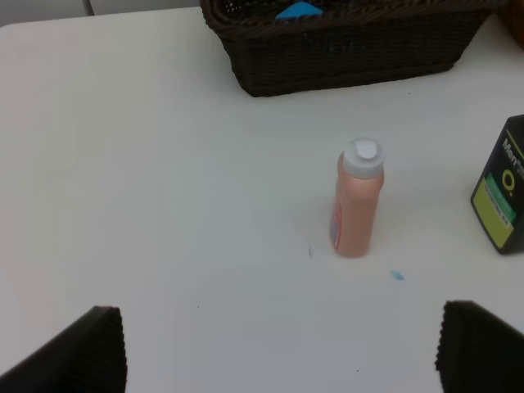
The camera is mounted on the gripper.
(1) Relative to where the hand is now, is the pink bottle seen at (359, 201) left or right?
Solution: Right.
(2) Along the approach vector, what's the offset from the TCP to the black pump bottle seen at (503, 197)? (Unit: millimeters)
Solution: About 255 millimeters.
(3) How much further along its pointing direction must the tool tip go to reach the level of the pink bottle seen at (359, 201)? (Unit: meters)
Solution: About 0.225 meters.
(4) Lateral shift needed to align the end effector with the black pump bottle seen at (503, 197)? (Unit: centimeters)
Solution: Right 18.2 centimeters.
